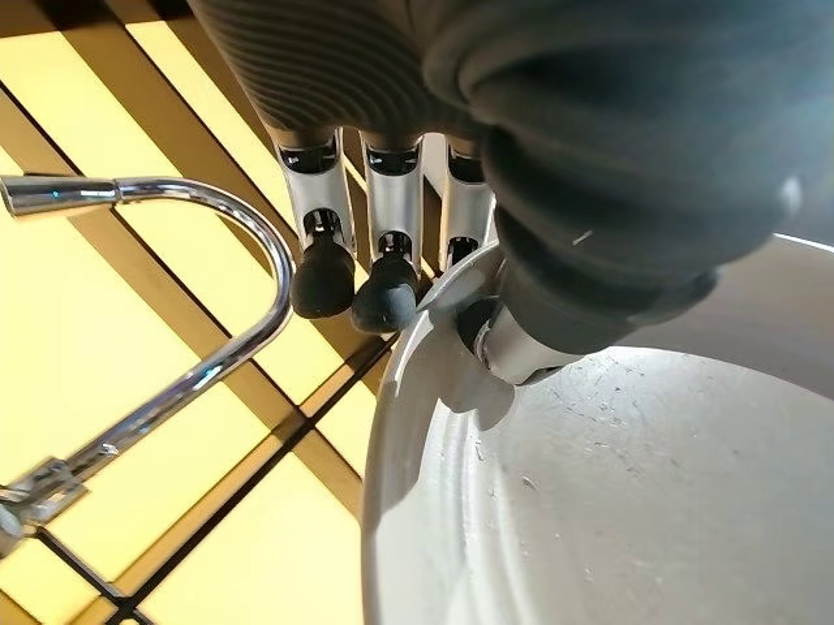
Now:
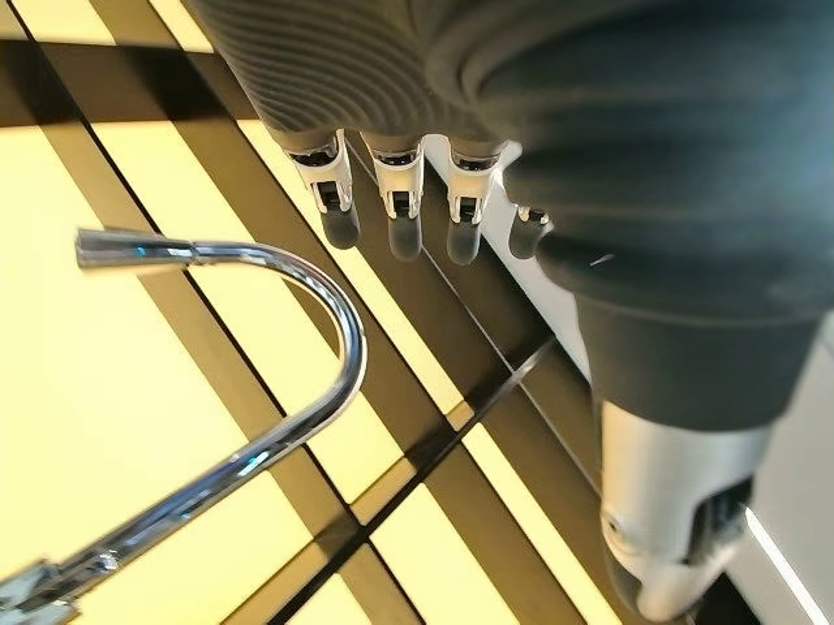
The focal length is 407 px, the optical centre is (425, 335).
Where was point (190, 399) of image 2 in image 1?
[138, 325]
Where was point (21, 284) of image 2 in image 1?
out of view
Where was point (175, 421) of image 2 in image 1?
[127, 346]
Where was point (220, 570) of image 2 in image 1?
[194, 461]
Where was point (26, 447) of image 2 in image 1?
out of view
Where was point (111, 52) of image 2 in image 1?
out of view
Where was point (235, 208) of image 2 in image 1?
[143, 126]
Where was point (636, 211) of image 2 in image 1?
on the gripper
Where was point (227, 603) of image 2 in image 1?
[204, 484]
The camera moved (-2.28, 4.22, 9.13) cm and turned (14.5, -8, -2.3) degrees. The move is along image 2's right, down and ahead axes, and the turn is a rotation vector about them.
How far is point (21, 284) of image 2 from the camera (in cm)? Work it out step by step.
In image 1: out of view, so can't triangulate
Estimated depth ≈ 47.3 cm
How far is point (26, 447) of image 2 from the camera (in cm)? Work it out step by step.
In image 1: out of view, so can't triangulate
Estimated depth ≈ 42.1 cm
